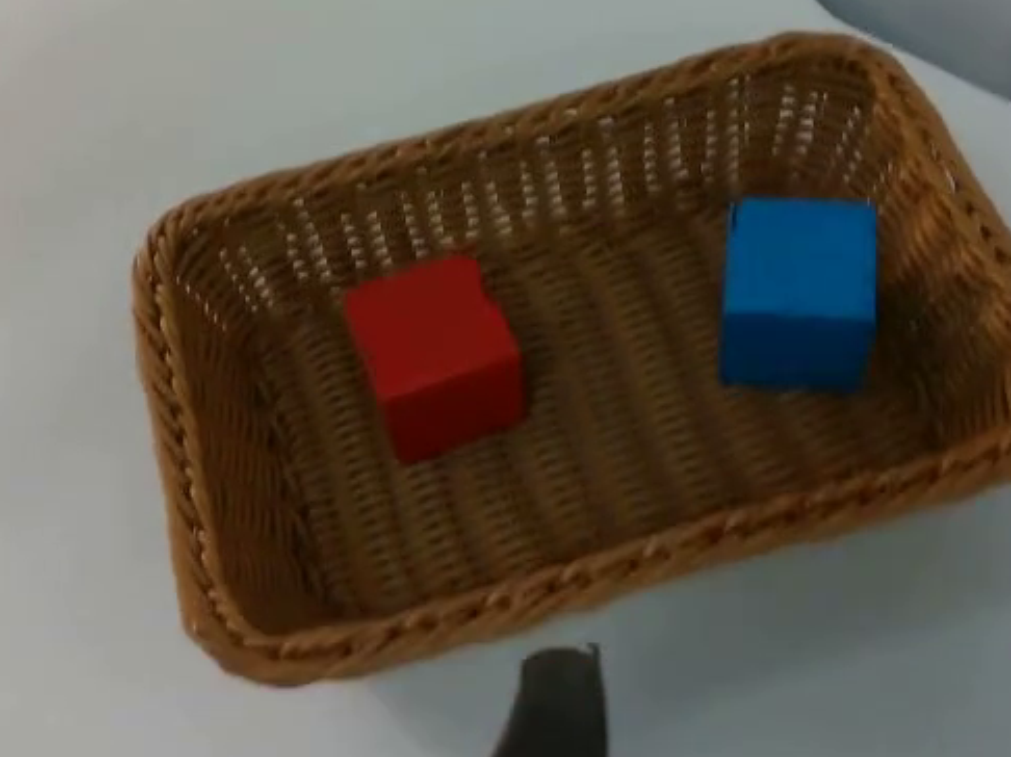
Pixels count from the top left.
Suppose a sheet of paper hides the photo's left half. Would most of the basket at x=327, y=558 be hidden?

Yes.

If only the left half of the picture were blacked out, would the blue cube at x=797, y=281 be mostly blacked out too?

No.

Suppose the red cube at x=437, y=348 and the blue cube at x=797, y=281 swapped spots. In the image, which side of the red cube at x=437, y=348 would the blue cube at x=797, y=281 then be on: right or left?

Left.

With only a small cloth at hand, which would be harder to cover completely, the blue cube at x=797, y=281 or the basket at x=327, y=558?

The basket.

